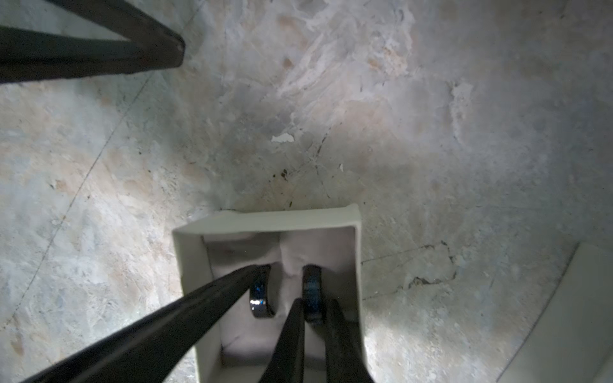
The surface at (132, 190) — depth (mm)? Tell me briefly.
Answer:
That's 123 mm.
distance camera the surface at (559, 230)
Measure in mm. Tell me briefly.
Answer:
Its depth is about 94 mm.
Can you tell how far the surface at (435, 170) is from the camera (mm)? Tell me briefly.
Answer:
The surface at (435, 170) sits about 99 mm away.
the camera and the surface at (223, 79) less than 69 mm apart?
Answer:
no
